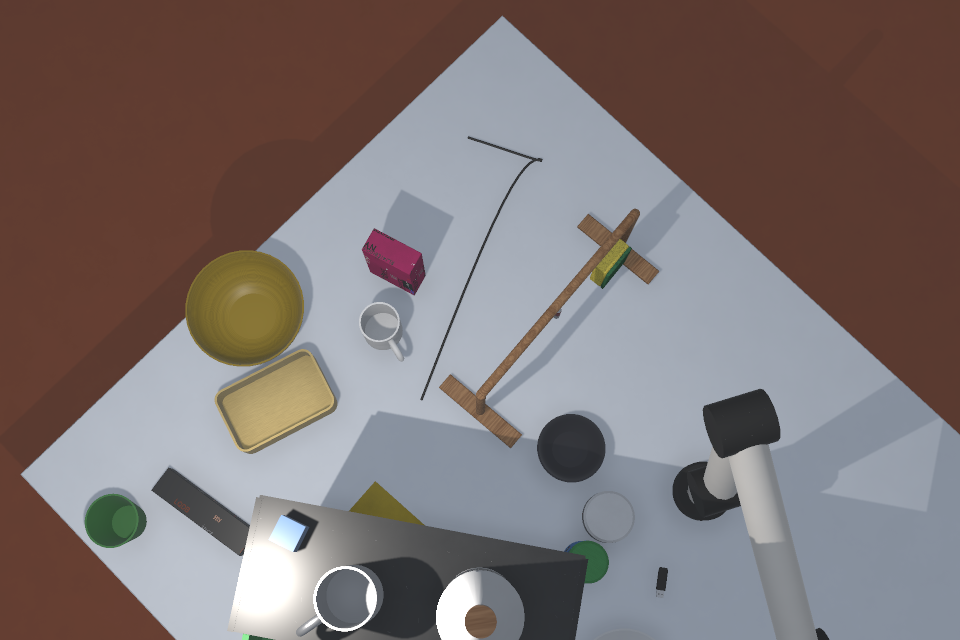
Let me know the depth of the cube at x=288, y=533. (in centimetres) Return JSON. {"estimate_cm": 138}
Identify whichever of the mug at x=345, y=599 and the box at x=203, y=510 lies farther from the camera. Return JSON. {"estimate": "box"}
How far into the scene is point x=225, y=610, counting from the camera, in centimetres? Return JSON. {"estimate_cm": 194}
In three-dimensional space, how far apart are the box at x=203, y=510 and the mug at x=345, y=599, in centimetres? Return JSON. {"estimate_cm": 62}
Q: distance between point x=467, y=547 and the cube at x=288, y=533, in centimetres? Return JSON. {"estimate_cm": 21}
